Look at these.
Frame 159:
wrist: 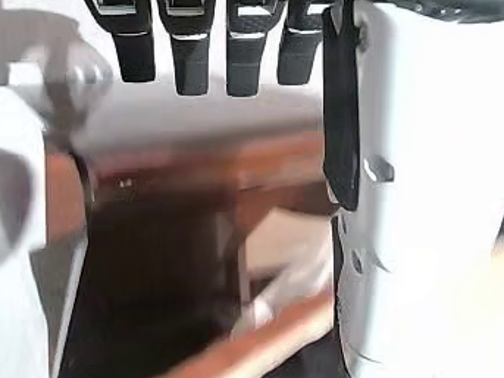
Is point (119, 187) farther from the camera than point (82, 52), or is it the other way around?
point (82, 52)

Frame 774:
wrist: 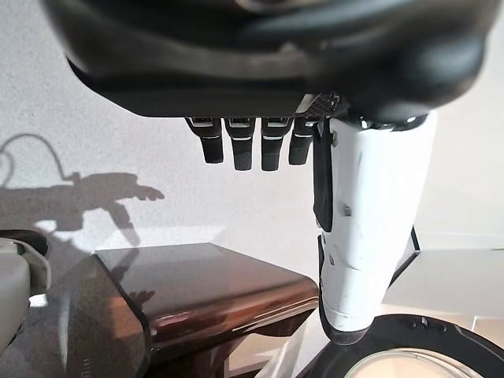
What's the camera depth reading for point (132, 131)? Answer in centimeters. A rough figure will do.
62

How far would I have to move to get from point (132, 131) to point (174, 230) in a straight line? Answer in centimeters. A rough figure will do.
27

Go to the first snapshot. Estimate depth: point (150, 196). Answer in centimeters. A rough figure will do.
28

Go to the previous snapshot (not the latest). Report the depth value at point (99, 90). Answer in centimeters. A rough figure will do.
60

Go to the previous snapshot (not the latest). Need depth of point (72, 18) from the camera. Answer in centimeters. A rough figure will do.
57

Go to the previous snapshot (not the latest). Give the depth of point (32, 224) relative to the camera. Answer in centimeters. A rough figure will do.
58

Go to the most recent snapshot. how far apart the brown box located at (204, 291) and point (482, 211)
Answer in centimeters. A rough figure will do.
172

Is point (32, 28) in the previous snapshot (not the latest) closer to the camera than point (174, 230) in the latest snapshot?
Yes.

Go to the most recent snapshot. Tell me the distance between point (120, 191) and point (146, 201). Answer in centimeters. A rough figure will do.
6

